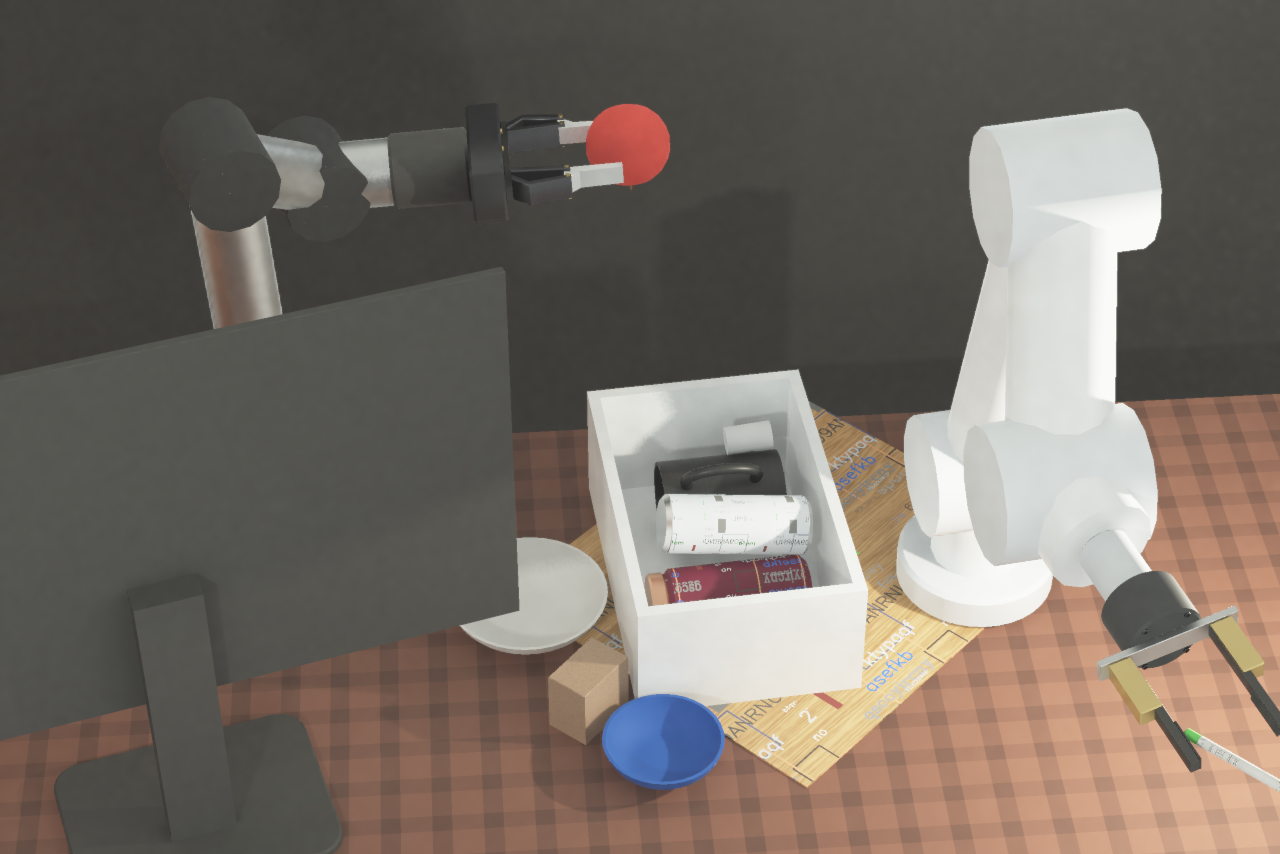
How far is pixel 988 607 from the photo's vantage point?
8.267ft

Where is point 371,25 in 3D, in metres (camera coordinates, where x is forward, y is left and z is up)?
(2.836, 0.271, 0.406)

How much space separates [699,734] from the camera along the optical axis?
7.971 ft

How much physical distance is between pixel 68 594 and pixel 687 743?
56.9 centimetres

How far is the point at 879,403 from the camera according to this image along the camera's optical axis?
321.9 centimetres

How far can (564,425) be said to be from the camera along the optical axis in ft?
10.514

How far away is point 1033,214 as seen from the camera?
2124 mm

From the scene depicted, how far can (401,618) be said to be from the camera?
7.566 ft

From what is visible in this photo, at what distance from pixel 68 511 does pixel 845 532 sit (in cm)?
70.3

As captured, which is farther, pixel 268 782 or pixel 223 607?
pixel 268 782

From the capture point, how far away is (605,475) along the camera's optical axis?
8.274ft

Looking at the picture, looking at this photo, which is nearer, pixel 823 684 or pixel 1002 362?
pixel 1002 362

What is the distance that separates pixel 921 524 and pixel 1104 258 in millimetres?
446

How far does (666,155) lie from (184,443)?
615 mm

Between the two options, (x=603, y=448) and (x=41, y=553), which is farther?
(x=603, y=448)

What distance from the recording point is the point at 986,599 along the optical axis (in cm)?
251.8

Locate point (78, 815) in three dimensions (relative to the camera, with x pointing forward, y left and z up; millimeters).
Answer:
(2363, 473, -327)
